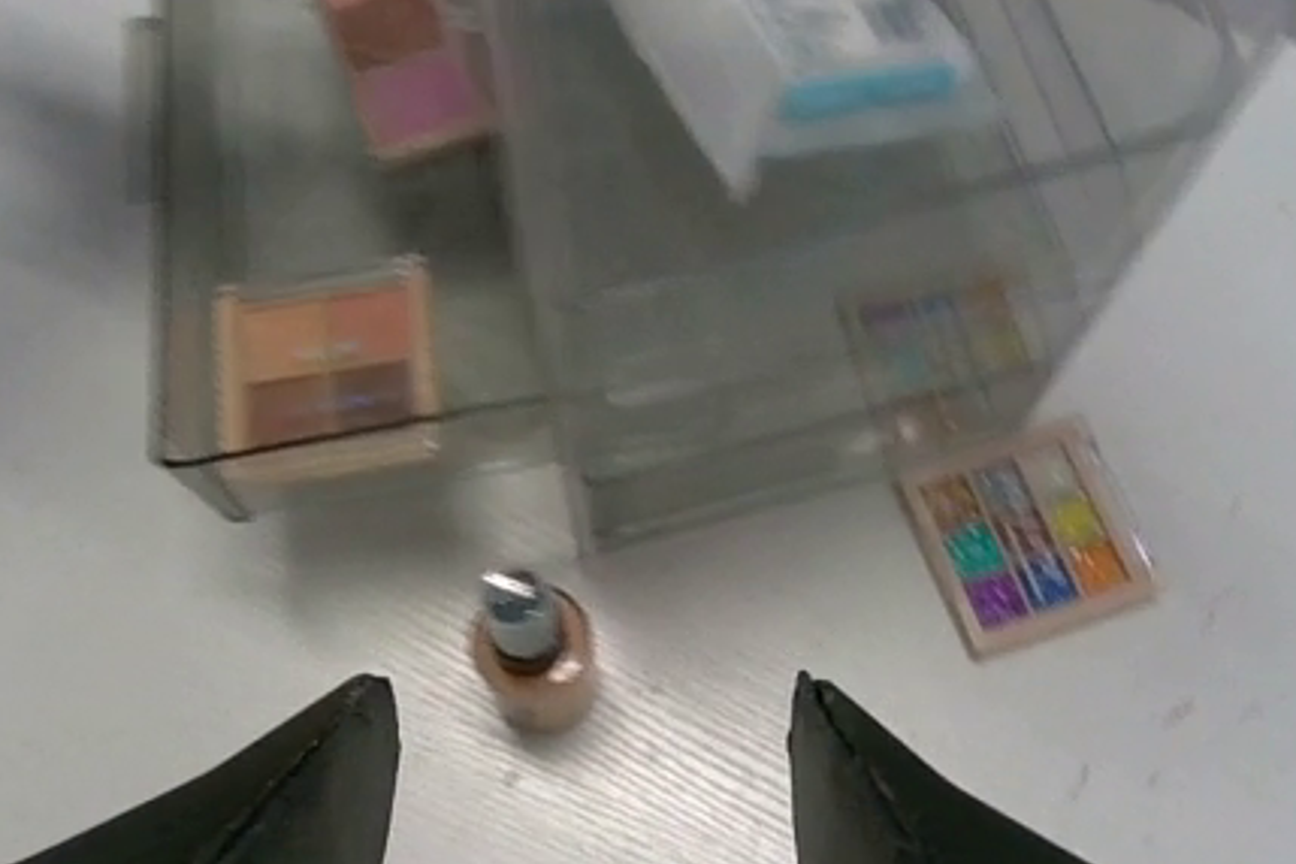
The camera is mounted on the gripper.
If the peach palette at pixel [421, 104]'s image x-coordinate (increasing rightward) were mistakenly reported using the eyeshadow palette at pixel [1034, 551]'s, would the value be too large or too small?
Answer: too large
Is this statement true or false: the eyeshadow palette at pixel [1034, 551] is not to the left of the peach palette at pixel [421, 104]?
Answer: true
